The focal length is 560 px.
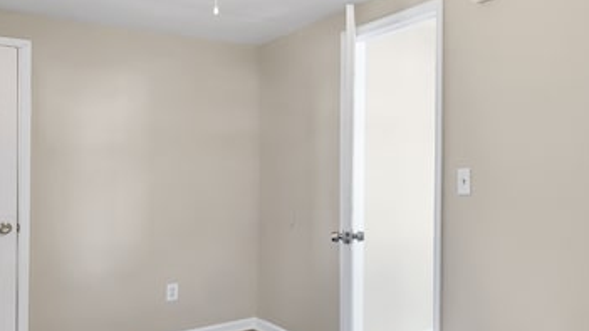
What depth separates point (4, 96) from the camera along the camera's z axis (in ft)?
11.7

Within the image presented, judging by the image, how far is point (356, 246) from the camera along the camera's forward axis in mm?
3350

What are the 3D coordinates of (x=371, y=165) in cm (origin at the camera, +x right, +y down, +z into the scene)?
(51, 0, 356)

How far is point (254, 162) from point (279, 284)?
37.8 inches

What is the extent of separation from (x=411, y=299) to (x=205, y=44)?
93.2 inches

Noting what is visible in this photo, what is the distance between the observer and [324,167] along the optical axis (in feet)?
12.0

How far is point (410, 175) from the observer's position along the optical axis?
147 inches

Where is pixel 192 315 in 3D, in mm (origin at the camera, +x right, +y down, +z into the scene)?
(-721, 1083, 4173)

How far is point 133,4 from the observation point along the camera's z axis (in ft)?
11.0

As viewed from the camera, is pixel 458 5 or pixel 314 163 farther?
pixel 314 163

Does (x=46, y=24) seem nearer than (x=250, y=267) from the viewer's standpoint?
Yes

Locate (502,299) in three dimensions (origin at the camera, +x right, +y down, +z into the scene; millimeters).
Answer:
(916, 592, 2349)

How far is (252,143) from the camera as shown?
173 inches

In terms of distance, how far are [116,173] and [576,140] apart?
9.68 feet

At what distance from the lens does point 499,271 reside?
93.1 inches

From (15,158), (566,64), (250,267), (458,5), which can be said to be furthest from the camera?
(250,267)

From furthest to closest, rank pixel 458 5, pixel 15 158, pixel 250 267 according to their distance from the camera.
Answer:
pixel 250 267
pixel 15 158
pixel 458 5

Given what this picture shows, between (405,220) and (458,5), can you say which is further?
(405,220)

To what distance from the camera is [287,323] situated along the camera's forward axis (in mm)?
4006

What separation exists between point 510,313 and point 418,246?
4.91 ft

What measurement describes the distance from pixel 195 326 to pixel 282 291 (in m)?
0.69

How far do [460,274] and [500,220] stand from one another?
0.36m

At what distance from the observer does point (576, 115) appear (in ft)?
6.64
